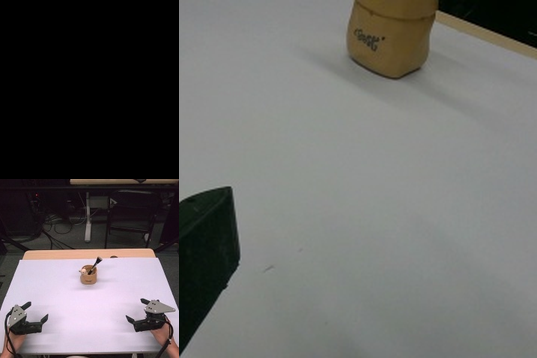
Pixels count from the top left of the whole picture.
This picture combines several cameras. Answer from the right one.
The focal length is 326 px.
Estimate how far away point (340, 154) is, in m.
0.24
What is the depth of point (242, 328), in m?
0.15
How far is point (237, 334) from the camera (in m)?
0.14
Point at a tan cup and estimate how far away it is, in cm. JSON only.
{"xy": [391, 36], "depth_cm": 29.0}
